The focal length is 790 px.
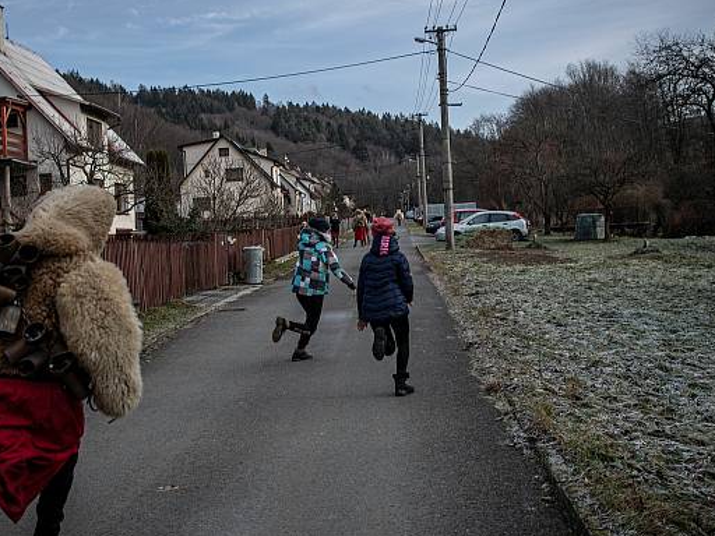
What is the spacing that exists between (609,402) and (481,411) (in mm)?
1106

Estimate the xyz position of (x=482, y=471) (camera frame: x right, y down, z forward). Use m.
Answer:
(0.84, 1.38, 5.42)

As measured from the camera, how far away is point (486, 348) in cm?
1027

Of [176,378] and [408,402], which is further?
[176,378]

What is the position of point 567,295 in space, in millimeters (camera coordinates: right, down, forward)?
(4172, 540, 15939)

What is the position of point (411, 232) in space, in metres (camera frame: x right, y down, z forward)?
(4.52, -3.02, 67.10)

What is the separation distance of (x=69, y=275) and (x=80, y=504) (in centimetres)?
182

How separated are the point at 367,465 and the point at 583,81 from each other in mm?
68401

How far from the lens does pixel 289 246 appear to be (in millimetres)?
36510

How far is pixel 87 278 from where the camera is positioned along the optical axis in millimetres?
3810

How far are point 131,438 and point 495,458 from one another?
291 centimetres

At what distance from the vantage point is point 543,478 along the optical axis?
5214mm

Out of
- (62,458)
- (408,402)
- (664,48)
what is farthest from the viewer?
(664,48)

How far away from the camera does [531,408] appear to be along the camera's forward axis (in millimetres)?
6886

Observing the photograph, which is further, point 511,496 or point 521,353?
point 521,353

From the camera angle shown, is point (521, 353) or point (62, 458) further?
point (521, 353)

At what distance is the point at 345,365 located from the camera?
9491mm

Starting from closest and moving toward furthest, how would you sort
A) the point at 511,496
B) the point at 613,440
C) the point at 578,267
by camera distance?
the point at 511,496 → the point at 613,440 → the point at 578,267

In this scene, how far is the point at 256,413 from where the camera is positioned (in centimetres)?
717

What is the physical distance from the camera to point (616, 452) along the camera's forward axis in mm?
5459

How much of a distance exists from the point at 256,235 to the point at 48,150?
13299mm

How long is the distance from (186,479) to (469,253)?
2715 cm

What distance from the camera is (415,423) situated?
671 centimetres
